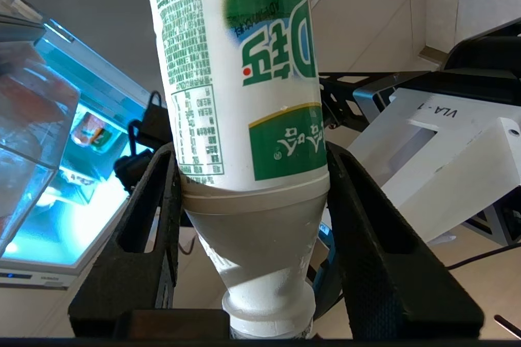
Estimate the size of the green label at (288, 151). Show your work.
Physical size ~ 1.7 cm
Endpoints: (283, 111), (292, 174)
Apparent size = sqrt((292 - 283)**2 + (174 - 111)**2) = 64 px
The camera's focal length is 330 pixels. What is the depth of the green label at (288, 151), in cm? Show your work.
Depth = focal length * physical size / apparent size = 330 * 1.7 / 64 = 8.8 cm
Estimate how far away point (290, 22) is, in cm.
8.5
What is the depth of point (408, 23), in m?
1.53
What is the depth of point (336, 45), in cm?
133.8
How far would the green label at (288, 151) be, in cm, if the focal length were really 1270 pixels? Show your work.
Depth = focal length * physical size / apparent size = 1270 * 1.7 / 64 = 33.7 cm
